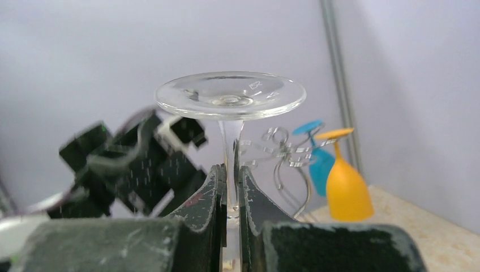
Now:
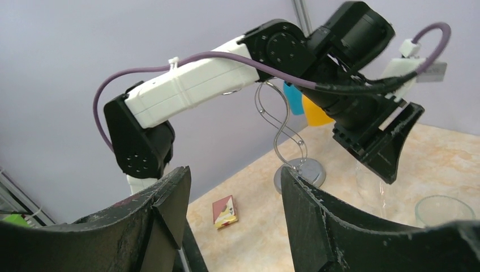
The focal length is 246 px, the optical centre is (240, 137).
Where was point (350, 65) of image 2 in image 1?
moved
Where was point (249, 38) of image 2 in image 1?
moved
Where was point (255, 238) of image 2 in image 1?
out of view
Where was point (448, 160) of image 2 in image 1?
out of view
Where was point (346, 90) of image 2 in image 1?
moved
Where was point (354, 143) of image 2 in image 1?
moved
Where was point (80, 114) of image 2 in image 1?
hidden
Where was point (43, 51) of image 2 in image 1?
[78, 92]
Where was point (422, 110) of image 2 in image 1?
moved
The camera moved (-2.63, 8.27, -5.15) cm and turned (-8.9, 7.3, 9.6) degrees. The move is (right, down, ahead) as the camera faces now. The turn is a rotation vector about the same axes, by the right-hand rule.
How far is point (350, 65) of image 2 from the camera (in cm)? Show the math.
In image 1: it moved, so can't triangulate
Depth by eye ≈ 29.3 cm
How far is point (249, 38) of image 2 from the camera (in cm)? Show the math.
In image 1: it moved, so can't triangulate
Depth by eye ≈ 28.1 cm
